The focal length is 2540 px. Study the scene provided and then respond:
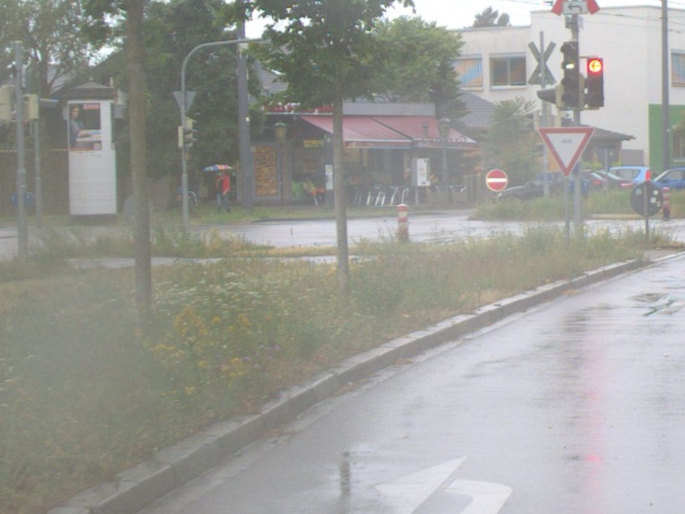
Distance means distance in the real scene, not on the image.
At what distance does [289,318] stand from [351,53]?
6.62 m

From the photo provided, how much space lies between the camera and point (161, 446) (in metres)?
12.3

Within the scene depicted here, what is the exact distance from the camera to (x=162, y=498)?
11276mm

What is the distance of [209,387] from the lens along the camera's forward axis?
1457cm

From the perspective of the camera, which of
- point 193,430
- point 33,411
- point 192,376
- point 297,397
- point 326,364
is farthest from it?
point 326,364

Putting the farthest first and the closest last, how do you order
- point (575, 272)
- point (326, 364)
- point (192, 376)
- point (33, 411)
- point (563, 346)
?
point (563, 346)
point (575, 272)
point (326, 364)
point (192, 376)
point (33, 411)

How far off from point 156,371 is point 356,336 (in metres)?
4.64

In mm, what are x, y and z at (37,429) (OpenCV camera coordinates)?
(-1328, 746, 11090)

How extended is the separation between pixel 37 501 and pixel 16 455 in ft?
2.46

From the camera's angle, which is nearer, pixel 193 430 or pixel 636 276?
pixel 193 430

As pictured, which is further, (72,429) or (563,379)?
(563,379)

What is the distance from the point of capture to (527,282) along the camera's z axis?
1140 inches

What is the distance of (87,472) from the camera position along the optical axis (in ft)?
37.1

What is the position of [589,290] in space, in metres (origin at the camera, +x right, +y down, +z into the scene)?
(3.04, 0.41, 31.10)

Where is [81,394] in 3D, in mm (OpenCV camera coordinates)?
(-1257, 657, 12268)

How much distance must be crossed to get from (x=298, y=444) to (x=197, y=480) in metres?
1.98

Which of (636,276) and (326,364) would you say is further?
(636,276)

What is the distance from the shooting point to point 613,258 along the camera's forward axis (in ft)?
120

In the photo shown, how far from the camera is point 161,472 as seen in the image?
12081 millimetres

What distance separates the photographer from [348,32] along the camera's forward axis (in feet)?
80.5

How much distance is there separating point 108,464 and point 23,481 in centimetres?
108

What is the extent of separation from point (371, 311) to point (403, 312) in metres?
1.65

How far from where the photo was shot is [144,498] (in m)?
11.1
